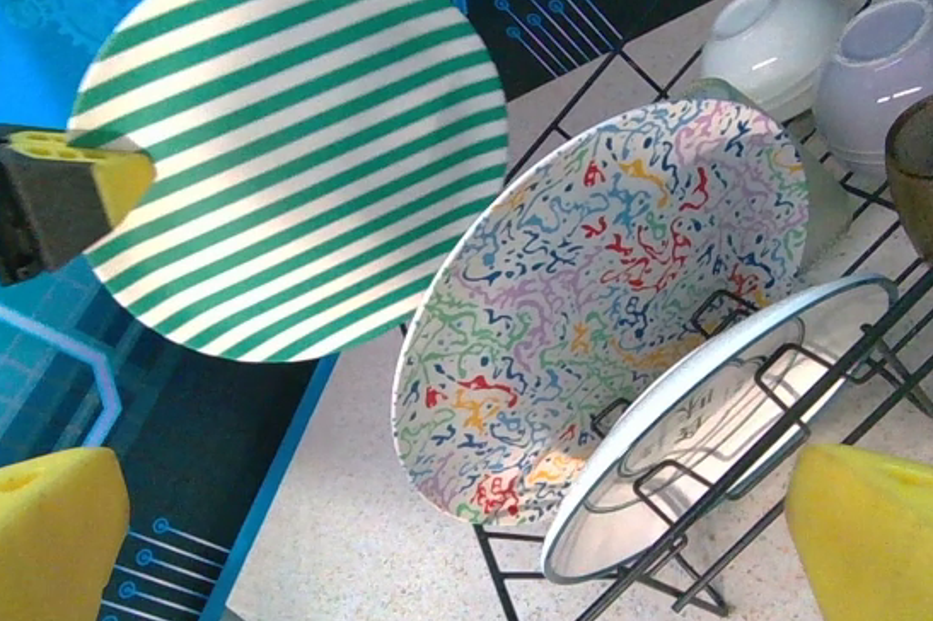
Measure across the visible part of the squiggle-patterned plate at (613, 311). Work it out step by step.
Real size ≈ 23.4 cm
Edge pixels: (407, 470), (771, 121)
Apparent size = √((771 − 407)² + (470 − 121)²) = 504 px
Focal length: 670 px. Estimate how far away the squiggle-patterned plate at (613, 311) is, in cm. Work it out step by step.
Depth = focal length × real size / apparent size = 670 × 23.4 / 504 = 31.1 cm
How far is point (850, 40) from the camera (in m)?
0.38
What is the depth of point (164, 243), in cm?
36.0
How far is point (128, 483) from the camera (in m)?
0.79
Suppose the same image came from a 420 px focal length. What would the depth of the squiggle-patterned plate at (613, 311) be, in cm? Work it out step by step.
Depth = focal length × real size / apparent size = 420 × 23.4 / 504 = 19.5 cm
